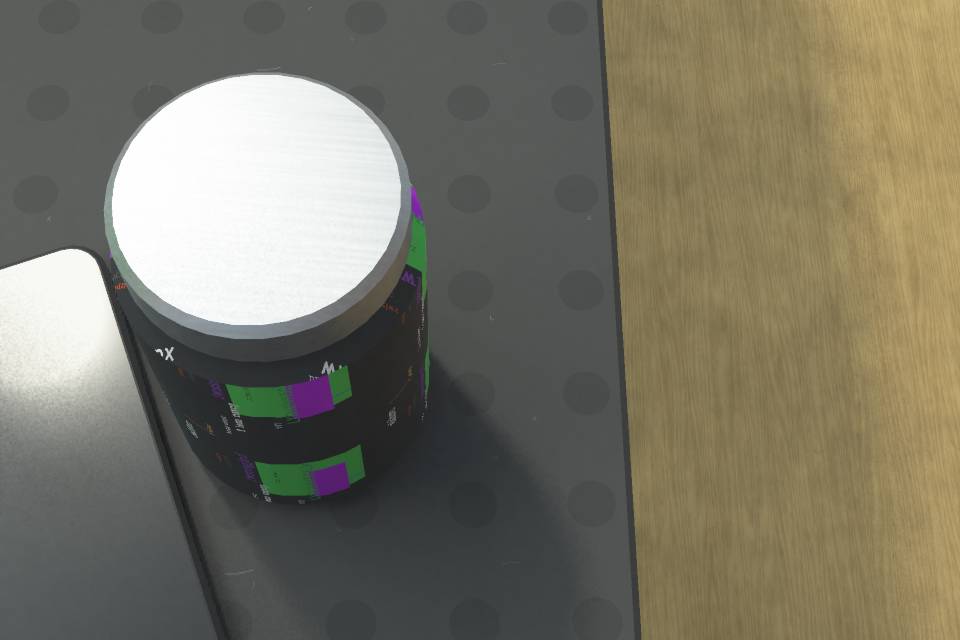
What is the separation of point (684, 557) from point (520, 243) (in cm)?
92.5

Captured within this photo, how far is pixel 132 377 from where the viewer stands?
0.365 m

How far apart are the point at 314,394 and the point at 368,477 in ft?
0.215

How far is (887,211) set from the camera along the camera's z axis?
1426 millimetres

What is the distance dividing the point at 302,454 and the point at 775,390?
1.070 meters

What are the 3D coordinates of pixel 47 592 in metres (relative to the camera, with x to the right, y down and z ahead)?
(-0.105, 0.066, 0.342)

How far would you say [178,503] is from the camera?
352 millimetres

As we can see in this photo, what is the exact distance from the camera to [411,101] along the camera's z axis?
0.412m

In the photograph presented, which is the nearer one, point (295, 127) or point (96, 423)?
point (295, 127)

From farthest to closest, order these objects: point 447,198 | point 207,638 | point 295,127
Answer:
point 447,198
point 207,638
point 295,127

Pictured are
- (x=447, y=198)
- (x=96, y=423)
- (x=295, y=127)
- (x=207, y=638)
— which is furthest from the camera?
(x=447, y=198)

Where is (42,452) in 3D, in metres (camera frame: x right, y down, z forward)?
(-0.110, 0.033, 0.356)

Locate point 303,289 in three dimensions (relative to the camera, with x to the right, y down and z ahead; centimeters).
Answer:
(-3.4, -0.6, 27.1)

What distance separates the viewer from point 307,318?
0.881 feet

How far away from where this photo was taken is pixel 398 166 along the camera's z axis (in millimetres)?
283

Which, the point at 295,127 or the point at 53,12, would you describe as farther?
the point at 53,12

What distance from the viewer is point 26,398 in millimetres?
362

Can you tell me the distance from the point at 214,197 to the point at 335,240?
26 mm

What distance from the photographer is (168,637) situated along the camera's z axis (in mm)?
338

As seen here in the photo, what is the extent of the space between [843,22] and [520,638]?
4.262ft

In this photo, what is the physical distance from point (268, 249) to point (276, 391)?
1.20 inches

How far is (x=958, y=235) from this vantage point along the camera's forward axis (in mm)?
1416
